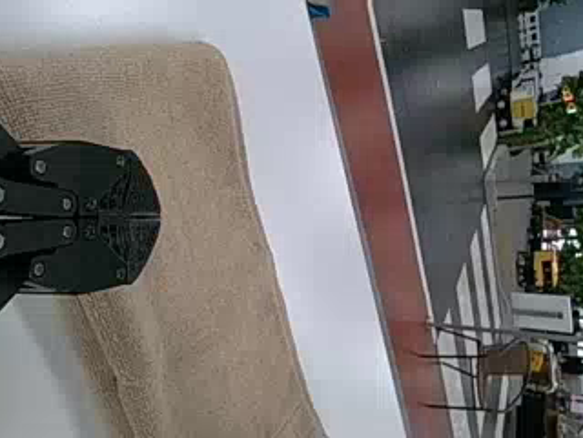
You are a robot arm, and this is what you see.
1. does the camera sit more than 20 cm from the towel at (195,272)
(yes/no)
yes
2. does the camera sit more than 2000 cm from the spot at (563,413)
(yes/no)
no
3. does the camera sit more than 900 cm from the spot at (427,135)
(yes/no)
no
